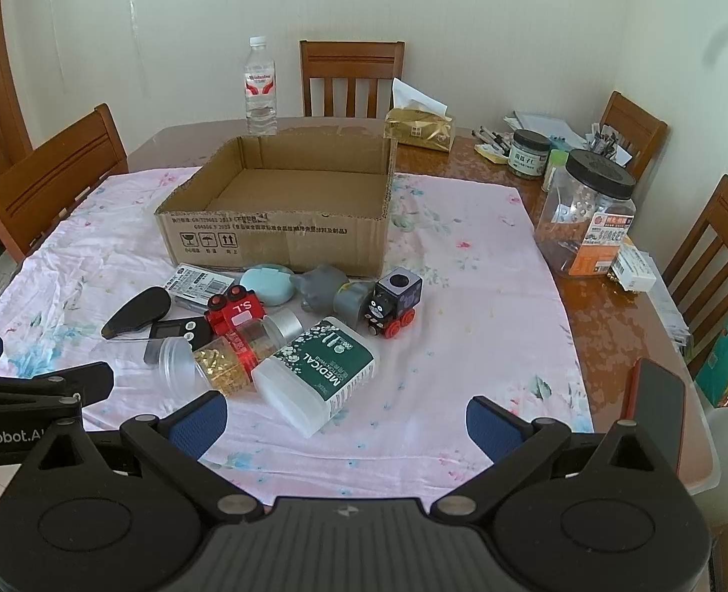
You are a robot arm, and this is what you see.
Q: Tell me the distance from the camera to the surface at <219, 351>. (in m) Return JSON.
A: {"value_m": 0.271}
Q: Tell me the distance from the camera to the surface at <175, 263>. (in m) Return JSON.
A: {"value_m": 0.396}
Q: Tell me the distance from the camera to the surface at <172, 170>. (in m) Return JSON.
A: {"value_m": 0.581}
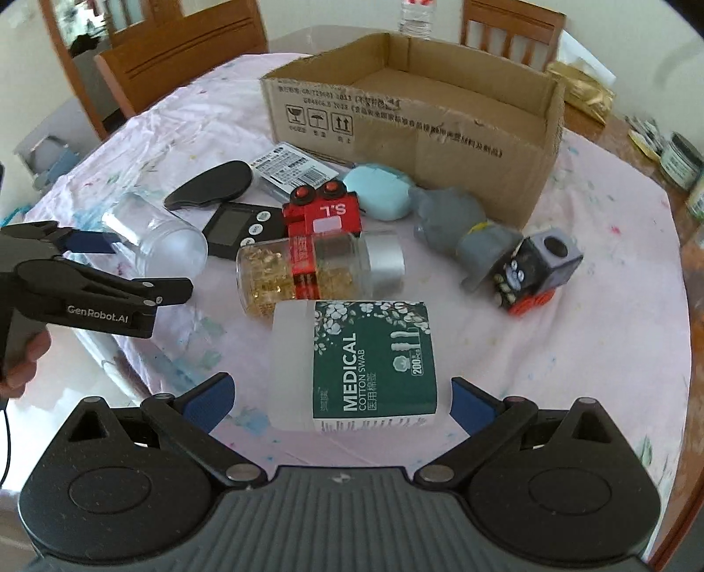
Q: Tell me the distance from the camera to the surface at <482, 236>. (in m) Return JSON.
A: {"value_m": 0.179}
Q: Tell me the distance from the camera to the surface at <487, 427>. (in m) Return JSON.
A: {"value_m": 0.071}
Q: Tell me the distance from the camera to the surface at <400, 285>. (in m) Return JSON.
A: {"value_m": 0.179}
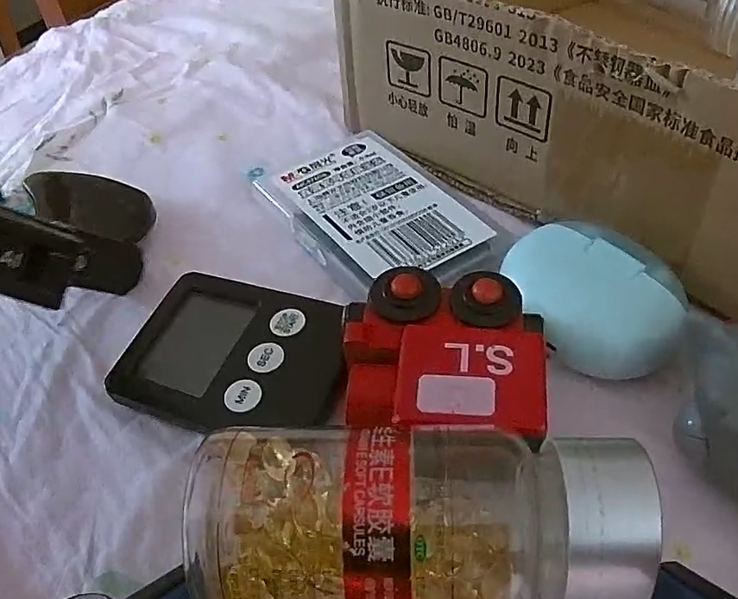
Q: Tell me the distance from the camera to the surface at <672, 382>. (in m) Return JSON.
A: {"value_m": 0.172}
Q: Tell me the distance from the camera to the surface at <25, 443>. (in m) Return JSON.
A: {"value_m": 0.174}
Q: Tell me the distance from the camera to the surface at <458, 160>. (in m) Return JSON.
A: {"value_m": 0.231}
